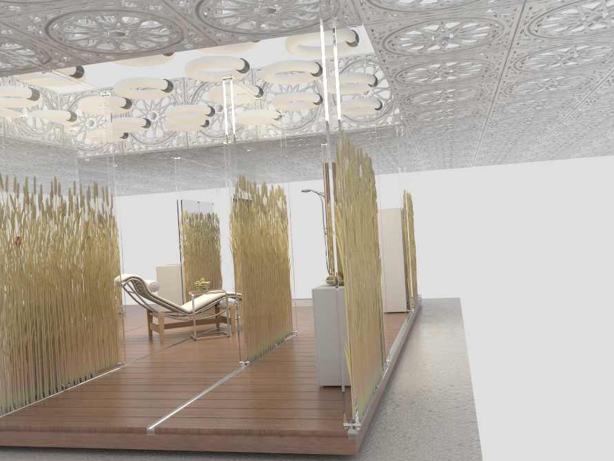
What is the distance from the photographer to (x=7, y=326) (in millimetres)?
4300

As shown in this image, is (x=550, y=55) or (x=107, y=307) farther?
(x=550, y=55)

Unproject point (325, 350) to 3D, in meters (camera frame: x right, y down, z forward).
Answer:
(0.13, 0.88, 4.51)

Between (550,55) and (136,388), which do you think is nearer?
(136,388)

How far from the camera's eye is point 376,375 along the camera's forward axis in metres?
4.30

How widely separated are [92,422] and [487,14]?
420 cm

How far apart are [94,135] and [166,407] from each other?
2637 millimetres

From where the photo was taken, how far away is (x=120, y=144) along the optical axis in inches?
428

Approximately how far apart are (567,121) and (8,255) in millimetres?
8942

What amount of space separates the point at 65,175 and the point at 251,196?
1.66 metres

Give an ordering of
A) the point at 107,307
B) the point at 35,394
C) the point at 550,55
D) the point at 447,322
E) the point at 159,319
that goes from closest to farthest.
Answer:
the point at 35,394
the point at 107,307
the point at 550,55
the point at 159,319
the point at 447,322

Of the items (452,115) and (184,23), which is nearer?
(184,23)

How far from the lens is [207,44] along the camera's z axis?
522 cm

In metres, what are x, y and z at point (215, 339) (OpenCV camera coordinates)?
(-1.07, 1.27, 7.13)

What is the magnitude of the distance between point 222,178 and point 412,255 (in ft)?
25.0

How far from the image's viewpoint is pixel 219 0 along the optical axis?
429 centimetres

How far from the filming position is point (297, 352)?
6034 millimetres

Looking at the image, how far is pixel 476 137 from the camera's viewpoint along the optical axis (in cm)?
1137

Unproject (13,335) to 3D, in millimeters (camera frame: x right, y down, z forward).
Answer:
(-2092, 749, 4348)

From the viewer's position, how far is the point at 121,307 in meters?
5.79

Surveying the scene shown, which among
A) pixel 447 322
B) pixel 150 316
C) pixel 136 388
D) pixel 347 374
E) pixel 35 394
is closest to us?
pixel 347 374

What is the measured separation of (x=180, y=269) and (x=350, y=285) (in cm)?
741

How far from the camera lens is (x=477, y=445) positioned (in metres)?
3.60
